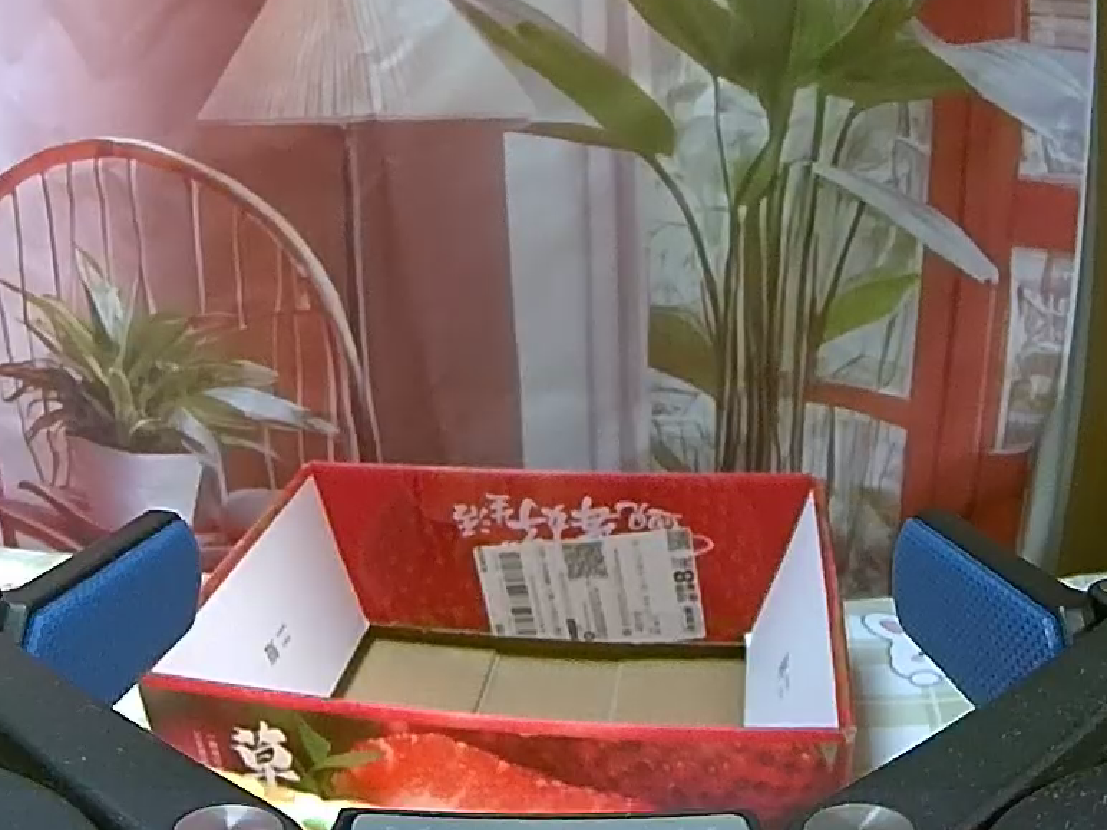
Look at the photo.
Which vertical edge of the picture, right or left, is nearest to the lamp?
left
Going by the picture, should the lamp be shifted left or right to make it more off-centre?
left
